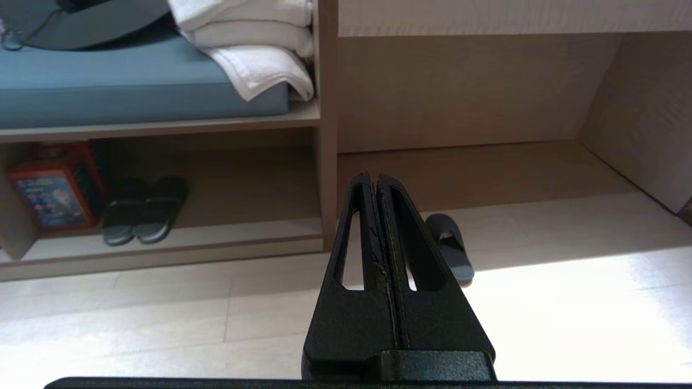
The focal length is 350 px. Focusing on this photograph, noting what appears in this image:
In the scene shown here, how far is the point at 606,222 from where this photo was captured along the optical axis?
1.141 m

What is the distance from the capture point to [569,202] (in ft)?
3.988

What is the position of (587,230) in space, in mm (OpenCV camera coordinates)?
(770, 116, 1109)

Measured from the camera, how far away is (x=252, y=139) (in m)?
1.280

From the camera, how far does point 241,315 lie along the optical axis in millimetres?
858

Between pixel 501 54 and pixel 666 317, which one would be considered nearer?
pixel 666 317

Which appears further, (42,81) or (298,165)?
(298,165)

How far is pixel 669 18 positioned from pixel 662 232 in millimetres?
706

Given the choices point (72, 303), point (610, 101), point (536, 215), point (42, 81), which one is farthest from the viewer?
point (610, 101)

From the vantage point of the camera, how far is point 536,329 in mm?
847

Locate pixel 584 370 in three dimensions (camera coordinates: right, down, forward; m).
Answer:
(0.530, 0.396, 0.770)

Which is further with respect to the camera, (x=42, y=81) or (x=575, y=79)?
(x=575, y=79)

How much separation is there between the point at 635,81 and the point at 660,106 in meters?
0.138

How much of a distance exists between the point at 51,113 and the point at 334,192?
620 mm

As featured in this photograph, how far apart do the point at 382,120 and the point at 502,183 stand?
1.680ft

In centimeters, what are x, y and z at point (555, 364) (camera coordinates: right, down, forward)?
(47.0, 38.7, 78.0)

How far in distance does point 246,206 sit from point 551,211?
100.8cm

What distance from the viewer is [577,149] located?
148.0cm

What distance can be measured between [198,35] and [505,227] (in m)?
1.013

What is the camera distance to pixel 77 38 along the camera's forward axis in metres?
0.788

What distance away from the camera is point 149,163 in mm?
1209

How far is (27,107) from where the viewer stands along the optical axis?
681 millimetres

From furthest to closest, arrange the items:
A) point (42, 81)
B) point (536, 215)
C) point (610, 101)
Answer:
point (610, 101), point (536, 215), point (42, 81)
